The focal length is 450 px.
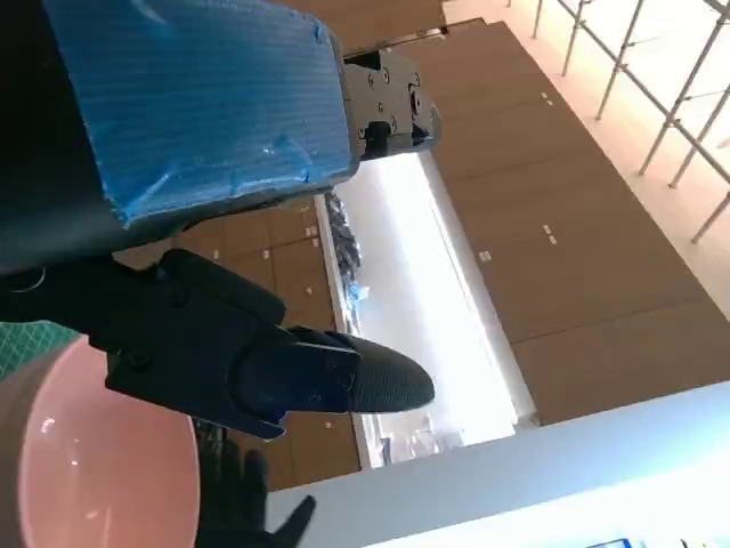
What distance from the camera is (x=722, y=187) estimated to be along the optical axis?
2186mm

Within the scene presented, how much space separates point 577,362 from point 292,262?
1.208 m

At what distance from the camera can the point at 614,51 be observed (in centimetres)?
264.9

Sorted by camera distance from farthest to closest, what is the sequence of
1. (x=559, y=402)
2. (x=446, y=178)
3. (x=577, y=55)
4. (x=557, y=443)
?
(x=577, y=55)
(x=446, y=178)
(x=559, y=402)
(x=557, y=443)

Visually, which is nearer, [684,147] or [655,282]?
[655,282]

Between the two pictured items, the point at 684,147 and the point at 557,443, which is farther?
the point at 684,147

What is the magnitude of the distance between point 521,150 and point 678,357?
42.93 inches

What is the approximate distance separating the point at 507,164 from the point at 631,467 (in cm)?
143.1

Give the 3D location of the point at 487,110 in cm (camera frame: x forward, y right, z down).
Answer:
(224.8, 62.6, -84.0)

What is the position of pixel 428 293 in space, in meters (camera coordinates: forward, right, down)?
(2.071, 0.299, 0.079)

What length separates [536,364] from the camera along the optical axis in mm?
1578

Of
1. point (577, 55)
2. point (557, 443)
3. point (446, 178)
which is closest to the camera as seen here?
point (557, 443)

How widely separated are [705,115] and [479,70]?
118.1 centimetres

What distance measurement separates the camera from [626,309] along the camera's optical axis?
162.0cm

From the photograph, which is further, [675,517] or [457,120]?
[457,120]

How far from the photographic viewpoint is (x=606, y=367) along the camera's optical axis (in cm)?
153.2

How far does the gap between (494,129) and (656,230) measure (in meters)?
0.851

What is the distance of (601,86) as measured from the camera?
2664 millimetres

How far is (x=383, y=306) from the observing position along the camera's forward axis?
207.9 centimetres

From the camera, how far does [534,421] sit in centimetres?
150.7

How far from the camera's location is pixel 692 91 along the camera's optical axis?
7.593ft

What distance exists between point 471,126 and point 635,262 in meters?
0.991

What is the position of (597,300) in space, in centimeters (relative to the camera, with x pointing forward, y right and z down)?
(165.5, 86.9, 8.9)
